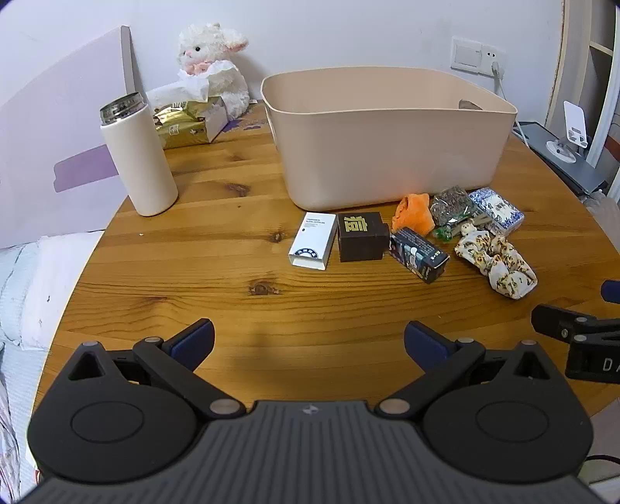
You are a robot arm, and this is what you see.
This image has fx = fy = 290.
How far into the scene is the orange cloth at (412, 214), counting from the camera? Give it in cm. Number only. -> 26.2
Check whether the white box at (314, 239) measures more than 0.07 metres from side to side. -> no
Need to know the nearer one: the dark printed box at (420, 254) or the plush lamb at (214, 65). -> dark printed box
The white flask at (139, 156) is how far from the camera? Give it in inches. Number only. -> 11.0
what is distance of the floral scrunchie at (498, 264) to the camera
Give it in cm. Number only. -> 22.4
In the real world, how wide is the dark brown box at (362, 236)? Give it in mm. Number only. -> 45
